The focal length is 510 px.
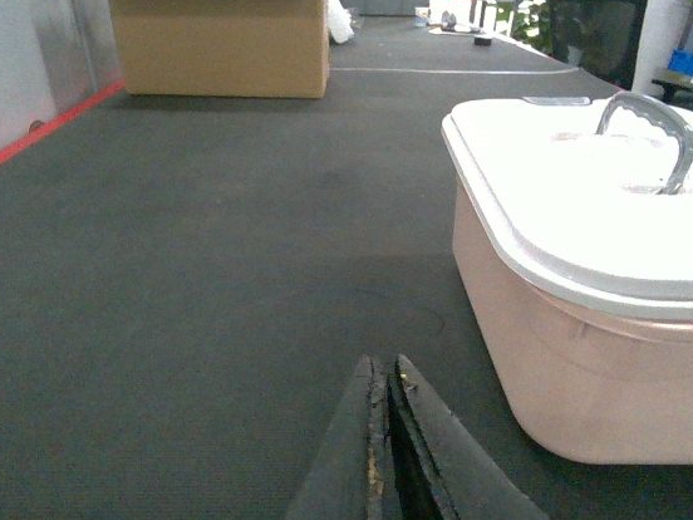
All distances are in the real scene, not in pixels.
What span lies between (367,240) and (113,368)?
0.988ft

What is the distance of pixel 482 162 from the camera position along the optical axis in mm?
356

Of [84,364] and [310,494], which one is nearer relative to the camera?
[310,494]

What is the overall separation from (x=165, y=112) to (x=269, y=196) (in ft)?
1.65

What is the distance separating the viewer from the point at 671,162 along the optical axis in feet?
1.16

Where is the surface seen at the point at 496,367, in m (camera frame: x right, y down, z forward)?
(0.112, 0.081, 0.381)

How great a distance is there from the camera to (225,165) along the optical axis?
793mm

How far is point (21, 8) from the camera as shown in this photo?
0.92 m

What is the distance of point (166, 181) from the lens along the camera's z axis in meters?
0.73

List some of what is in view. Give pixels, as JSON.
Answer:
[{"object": "brown cardboard box", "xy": [219, 30]}]

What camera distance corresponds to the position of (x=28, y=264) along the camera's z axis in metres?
0.53

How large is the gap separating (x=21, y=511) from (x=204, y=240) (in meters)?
0.33

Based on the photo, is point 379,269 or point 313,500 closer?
point 313,500

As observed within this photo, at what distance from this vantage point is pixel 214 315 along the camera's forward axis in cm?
45.8

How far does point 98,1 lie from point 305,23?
0.56 m

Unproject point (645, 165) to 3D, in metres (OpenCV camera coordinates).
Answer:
(0.206, -0.066, 0.350)

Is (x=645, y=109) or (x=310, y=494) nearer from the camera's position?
(x=310, y=494)

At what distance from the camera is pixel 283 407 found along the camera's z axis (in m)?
0.37
